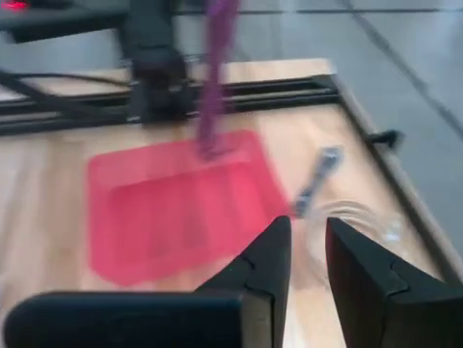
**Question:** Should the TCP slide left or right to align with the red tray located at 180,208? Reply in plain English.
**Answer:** My answer: left.

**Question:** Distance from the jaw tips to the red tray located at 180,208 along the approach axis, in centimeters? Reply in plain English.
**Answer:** Close to 34.2 centimetres.

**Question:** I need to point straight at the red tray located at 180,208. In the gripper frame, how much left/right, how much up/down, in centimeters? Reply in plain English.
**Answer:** Shift 16.4 centimetres left and 16.4 centimetres down.

